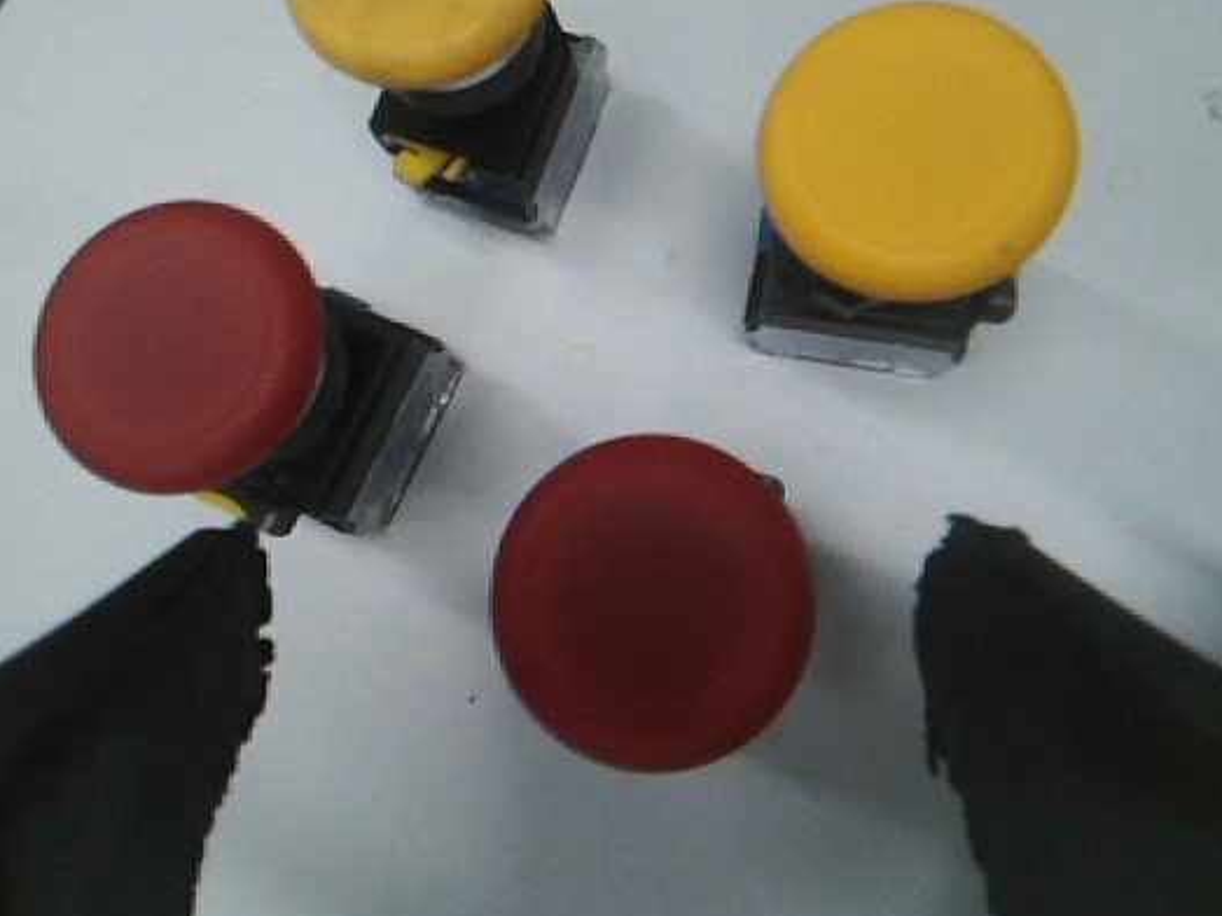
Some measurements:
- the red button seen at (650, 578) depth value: 13 cm
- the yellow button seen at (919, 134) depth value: 14 cm
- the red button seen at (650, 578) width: 4 cm
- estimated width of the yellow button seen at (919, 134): 4 cm
